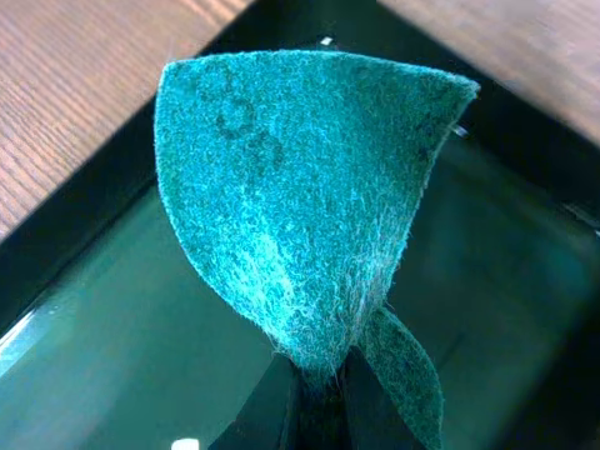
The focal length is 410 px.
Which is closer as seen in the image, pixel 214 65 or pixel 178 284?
pixel 214 65

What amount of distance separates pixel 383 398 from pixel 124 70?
206 millimetres

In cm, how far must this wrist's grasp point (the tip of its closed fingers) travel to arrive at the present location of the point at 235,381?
8.0

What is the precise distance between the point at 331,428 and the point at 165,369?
111mm

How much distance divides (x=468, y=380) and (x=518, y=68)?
0.484 feet

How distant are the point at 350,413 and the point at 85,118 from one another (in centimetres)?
19.9

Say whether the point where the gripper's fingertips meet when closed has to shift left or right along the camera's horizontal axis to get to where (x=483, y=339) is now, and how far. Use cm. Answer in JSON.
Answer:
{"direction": "right", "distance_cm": 7.0}

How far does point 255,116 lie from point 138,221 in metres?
0.125

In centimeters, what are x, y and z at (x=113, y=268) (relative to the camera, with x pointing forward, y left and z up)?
(18.0, 8.1, -1.9)

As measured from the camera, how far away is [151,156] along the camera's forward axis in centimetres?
18.5

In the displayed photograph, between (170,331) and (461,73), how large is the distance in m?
0.157

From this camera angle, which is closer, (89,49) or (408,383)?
(408,383)

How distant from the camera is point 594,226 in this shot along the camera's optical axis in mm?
160

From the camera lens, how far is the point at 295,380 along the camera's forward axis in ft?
0.252

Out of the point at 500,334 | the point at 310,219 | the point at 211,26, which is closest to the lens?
the point at 310,219

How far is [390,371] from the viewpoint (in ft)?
0.305

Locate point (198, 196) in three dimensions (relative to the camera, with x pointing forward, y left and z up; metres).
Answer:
(0.081, 0.020, 0.006)

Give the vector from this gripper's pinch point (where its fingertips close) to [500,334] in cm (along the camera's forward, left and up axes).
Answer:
(6.3, -7.7, -1.0)

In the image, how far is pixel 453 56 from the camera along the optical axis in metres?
0.151

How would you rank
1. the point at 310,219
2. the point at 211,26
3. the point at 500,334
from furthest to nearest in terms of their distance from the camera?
the point at 211,26
the point at 500,334
the point at 310,219

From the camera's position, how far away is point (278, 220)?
7.6 centimetres

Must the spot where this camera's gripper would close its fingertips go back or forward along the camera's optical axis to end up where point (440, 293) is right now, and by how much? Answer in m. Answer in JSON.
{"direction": "forward", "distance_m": 0.069}

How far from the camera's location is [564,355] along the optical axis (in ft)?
0.492

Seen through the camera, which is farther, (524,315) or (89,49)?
(89,49)

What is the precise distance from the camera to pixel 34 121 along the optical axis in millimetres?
206

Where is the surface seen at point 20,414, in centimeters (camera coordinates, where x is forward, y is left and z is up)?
(16.7, 11.3, -7.7)

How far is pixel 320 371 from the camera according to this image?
7.6cm
